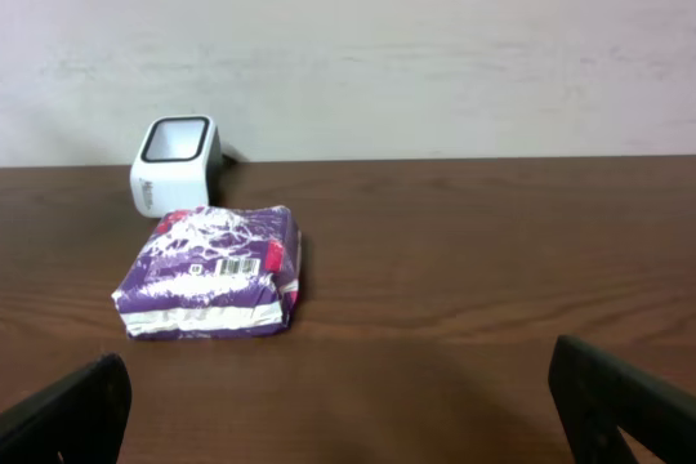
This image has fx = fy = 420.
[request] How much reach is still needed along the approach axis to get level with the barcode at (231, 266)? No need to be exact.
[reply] 20 cm
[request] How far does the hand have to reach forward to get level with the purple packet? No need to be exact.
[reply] 18 cm
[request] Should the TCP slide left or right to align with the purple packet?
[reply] Left
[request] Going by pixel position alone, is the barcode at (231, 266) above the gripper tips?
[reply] Yes
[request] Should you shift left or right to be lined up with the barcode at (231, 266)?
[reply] Left
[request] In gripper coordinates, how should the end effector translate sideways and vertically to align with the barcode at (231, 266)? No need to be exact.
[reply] Left: 7 cm and down: 8 cm
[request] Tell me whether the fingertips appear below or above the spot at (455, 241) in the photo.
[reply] Below
